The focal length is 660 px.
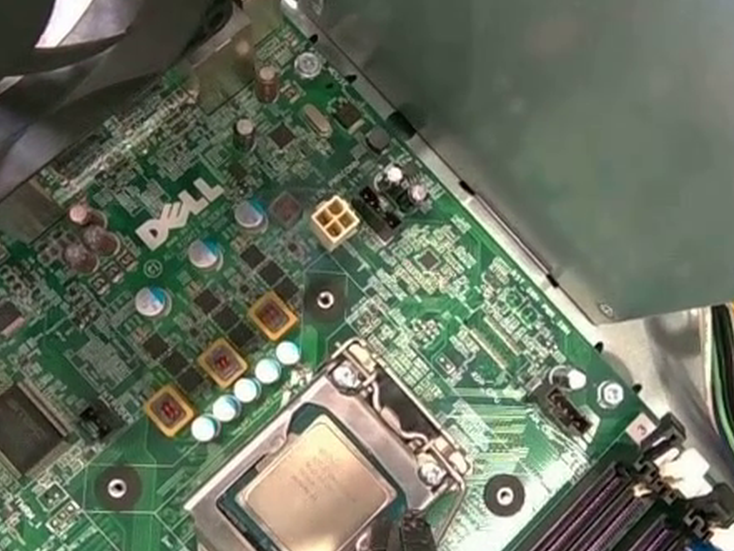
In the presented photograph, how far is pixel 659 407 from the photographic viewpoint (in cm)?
20.7

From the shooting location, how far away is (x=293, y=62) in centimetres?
20.2

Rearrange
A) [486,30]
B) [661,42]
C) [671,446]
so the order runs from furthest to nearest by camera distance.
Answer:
[671,446] → [486,30] → [661,42]

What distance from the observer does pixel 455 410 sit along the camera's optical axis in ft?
0.622

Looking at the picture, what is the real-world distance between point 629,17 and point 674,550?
0.145 m

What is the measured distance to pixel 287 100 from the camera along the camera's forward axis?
19.9 cm

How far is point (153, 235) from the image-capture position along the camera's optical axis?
0.614 feet

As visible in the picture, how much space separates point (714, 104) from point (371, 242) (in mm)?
103

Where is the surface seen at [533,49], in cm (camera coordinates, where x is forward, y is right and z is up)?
(13.9, 3.5, 4.7)

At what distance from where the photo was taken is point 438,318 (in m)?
0.194

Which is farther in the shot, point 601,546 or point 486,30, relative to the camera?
point 601,546

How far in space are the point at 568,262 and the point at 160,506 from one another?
13.4 cm

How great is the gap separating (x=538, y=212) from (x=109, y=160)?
12.4 cm

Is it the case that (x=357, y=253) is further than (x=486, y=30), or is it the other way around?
(x=357, y=253)

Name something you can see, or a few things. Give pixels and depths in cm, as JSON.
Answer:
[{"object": "cpu", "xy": [318, 496], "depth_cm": 17.4}, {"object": "green motherboard", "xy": [44, 338], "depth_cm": 17.8}]

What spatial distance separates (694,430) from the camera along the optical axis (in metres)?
0.206

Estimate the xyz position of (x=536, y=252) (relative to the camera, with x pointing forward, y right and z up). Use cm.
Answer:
(20.6, 5.3, 0.7)

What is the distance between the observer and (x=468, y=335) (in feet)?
0.637
